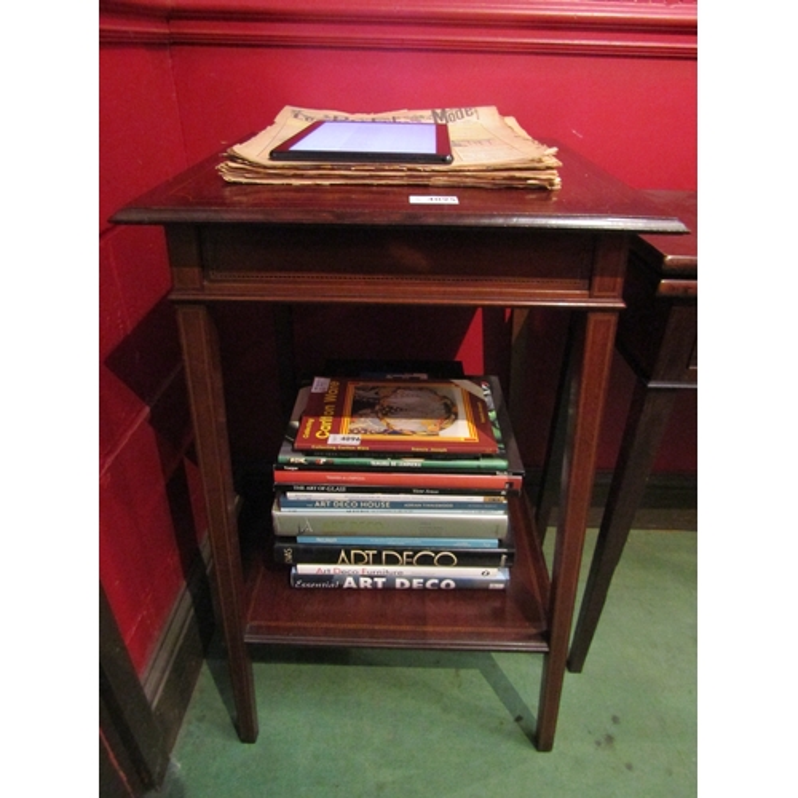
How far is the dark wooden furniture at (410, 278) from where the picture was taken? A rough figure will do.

Close to 36 inches.

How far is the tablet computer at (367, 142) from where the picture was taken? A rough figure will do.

Close to 38 inches.

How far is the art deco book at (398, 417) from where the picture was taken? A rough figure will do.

Close to 46 inches.

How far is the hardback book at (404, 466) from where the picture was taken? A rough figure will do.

Close to 44 inches.

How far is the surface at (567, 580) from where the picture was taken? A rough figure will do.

Close to 42 inches.

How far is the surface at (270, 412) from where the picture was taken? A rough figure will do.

Close to 60 inches.

